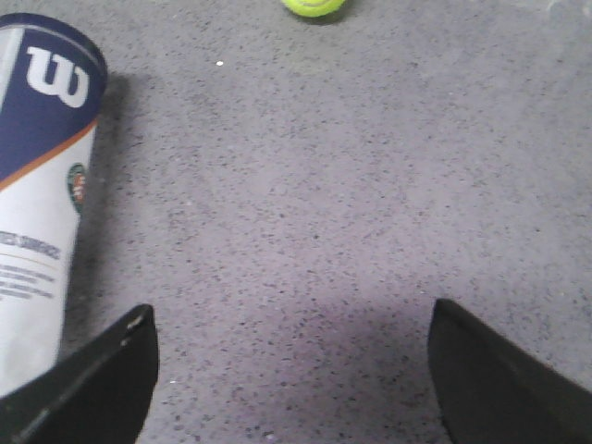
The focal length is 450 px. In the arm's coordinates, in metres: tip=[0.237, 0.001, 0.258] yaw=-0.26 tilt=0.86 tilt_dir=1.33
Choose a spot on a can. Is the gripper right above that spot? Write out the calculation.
Can: pixel (52, 68)
Where the gripper would land: (313, 403)
Gap right in the image ~ -0.144 m
Gap up in the image ~ 0.174 m
Image right, in the arm's axes = (cos(yaw), sin(yaw)) = (cos(-0.26), sin(-0.26)) = (0.966, -0.257)
Image up, in the arm's axes = (-sin(yaw), cos(yaw)) = (0.257, 0.966)
Move = gap right * image right + gap up * image up = -0.144 * (0.966, -0.257) + 0.174 * (0.257, 0.966) = (-0.094, 0.205) m
Goal = tip + move = (0.237, 0.001) + (-0.094, 0.205) = (0.143, 0.206) m
Length of the move = sqrt((-0.094)**2 + 0.205**2) = 0.226 m
Lined up (within 0.02 m)? 0.226 >= 0.02, so no
